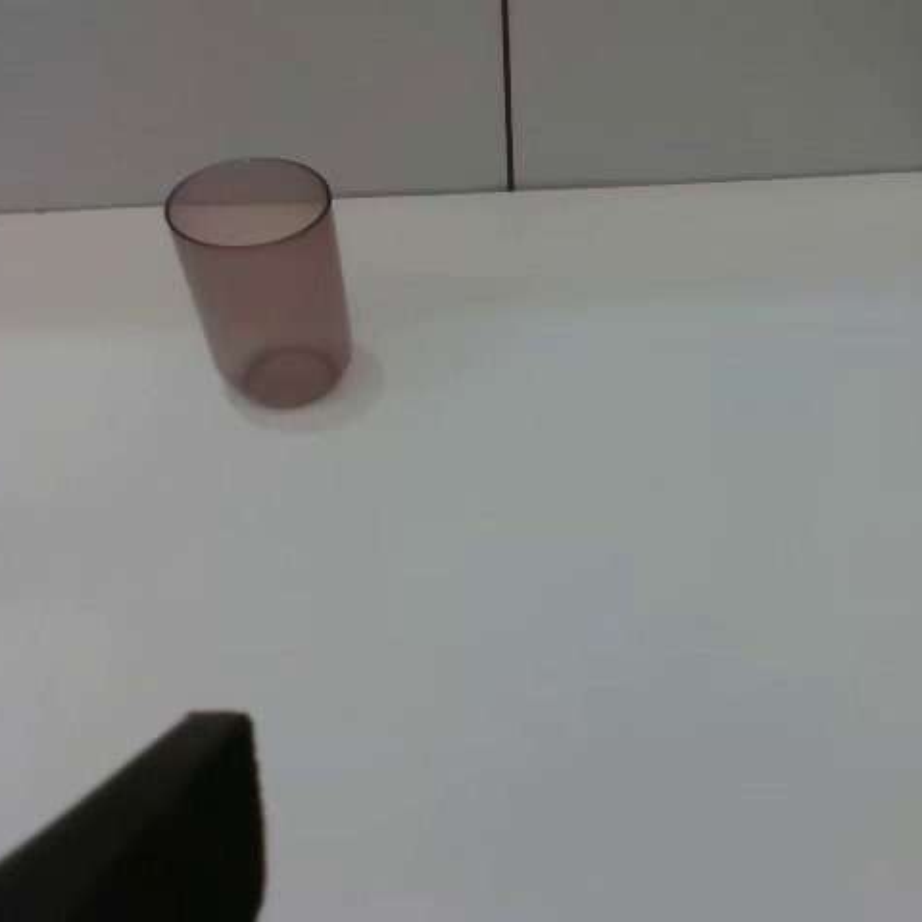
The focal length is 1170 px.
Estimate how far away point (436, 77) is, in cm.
65.9
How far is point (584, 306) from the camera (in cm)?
61.6
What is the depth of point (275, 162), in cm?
54.8
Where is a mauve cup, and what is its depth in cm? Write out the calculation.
Position in the image: (258, 279)
Edge pixels: (233, 161), (312, 399)
Span in pixels = √((312 - 233)² + (399 - 161)²) = 251 px
Actual span ≈ 11.5 cm
Distance from the camera = focal length · actual span / span in pixels = 1170 · 11.5 / 251 = 53.6 cm
